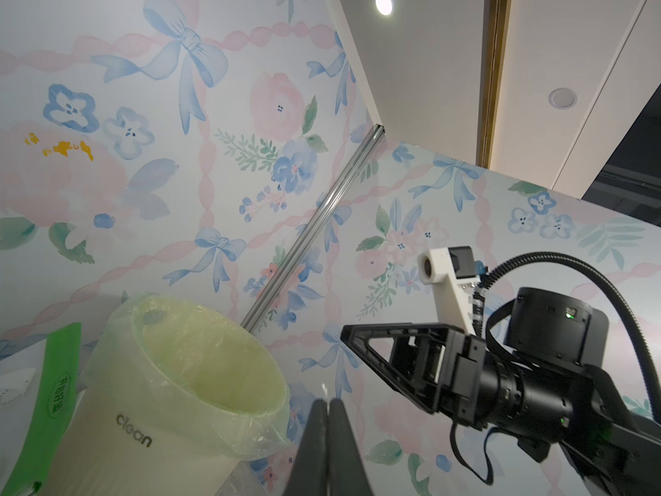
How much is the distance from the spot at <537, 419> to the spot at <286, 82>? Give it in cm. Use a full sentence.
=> Going straight from the spot at <537, 419> to the spot at <286, 82> covers 69.0cm.
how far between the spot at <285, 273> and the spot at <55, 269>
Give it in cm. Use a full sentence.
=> Going straight from the spot at <285, 273> to the spot at <55, 269> covers 53.1cm.
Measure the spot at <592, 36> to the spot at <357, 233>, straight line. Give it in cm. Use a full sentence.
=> A straight line from the spot at <592, 36> to the spot at <357, 233> would be 151.7cm long.
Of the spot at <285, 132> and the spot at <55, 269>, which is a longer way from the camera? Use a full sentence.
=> In terms of distance to the camera, between the spot at <285, 132> and the spot at <55, 269> the larger belongs to the spot at <285, 132>.
